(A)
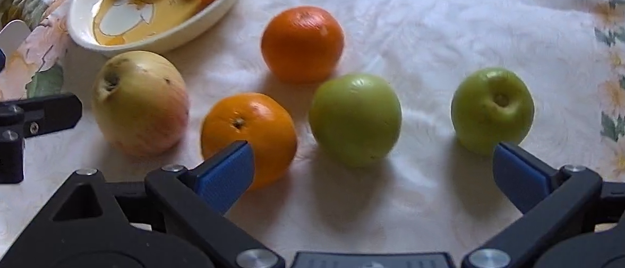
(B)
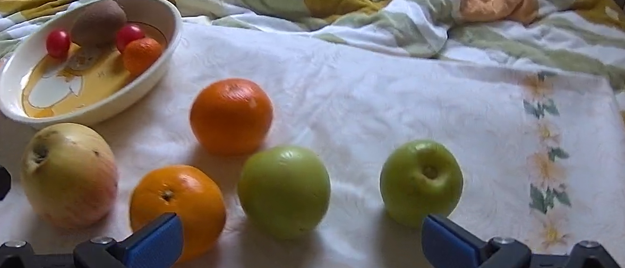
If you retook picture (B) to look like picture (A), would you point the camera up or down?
Down
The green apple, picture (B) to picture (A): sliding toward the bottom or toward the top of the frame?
Toward the top
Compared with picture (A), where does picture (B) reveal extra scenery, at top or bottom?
Top
